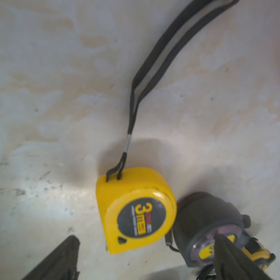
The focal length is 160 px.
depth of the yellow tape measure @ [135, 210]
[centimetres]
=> 10 centimetres
